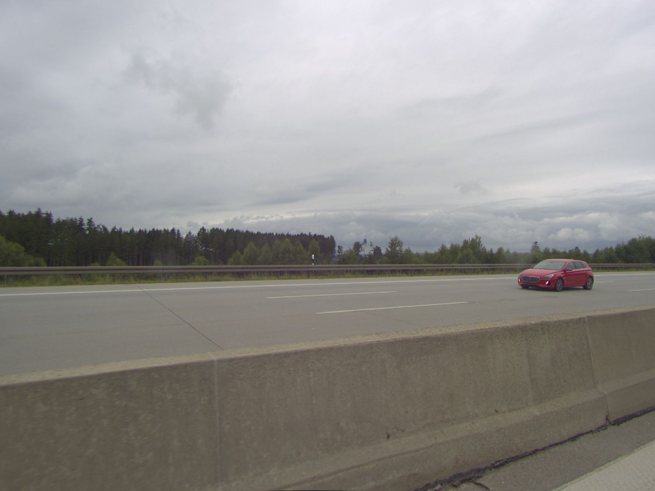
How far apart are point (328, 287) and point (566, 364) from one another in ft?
45.9

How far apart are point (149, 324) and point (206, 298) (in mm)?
4146

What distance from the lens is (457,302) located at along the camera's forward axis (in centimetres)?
1343

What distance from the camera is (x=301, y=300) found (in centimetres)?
1299

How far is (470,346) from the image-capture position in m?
3.01

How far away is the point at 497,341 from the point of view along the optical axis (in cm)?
311

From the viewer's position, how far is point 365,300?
43.5 feet

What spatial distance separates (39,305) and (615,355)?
12667mm

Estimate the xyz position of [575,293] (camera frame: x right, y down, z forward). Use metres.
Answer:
(10.21, 1.91, 16.99)

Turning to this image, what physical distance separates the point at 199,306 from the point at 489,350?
931cm

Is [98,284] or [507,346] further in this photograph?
[98,284]

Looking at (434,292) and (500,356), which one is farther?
(434,292)

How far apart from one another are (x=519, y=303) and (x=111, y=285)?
1492 centimetres

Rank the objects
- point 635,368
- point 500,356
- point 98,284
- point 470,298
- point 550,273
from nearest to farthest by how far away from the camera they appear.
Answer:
point 500,356 < point 635,368 < point 470,298 < point 98,284 < point 550,273

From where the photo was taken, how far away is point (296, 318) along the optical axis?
10046mm

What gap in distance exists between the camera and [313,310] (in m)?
11.2

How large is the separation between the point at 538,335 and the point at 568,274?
19.2 metres

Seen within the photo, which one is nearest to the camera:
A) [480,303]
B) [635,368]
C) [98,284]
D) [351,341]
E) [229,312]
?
[351,341]

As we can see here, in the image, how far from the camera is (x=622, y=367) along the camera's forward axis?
404cm

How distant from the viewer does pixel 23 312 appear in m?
9.49

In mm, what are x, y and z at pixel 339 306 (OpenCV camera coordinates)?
(360, 1722, 11853)

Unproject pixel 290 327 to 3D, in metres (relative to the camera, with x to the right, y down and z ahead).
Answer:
(-0.82, 1.73, 8.72)

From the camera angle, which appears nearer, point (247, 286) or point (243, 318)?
point (243, 318)
